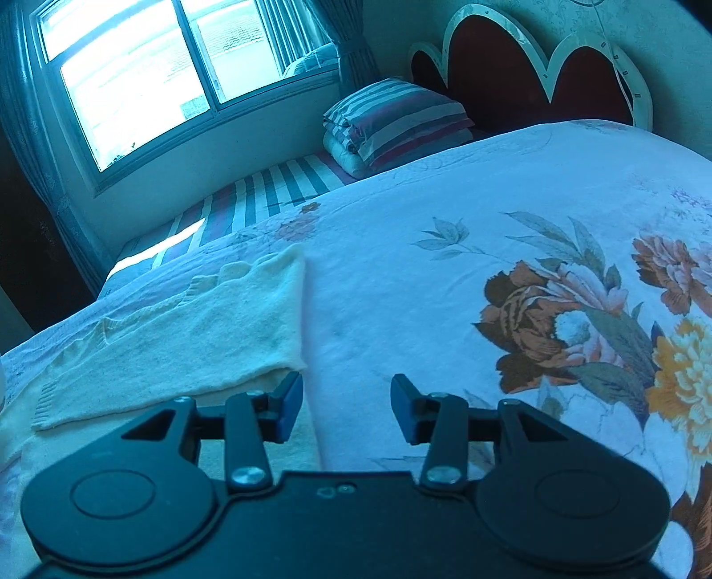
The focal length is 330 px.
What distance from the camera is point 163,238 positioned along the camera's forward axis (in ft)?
4.915

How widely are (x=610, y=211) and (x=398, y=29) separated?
6.175 ft

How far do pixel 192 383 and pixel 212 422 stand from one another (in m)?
0.180

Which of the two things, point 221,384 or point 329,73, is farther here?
point 329,73

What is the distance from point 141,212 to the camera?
65.54 inches

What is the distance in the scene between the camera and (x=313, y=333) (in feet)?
0.865

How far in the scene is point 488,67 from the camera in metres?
1.024

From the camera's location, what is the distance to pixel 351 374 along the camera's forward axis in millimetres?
224

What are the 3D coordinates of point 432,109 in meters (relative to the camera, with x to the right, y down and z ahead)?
(0.323, -0.759, 1.111)

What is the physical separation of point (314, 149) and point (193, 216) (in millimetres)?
791

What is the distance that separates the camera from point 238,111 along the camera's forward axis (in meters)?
1.573

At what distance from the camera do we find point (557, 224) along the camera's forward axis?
0.899ft

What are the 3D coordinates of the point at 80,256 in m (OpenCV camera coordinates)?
(-1.604, -0.286, 1.489)

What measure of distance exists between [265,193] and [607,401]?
5.061 ft

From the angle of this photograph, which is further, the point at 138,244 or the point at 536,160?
the point at 138,244

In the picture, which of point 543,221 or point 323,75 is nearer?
point 543,221

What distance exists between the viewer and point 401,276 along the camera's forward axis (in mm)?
282
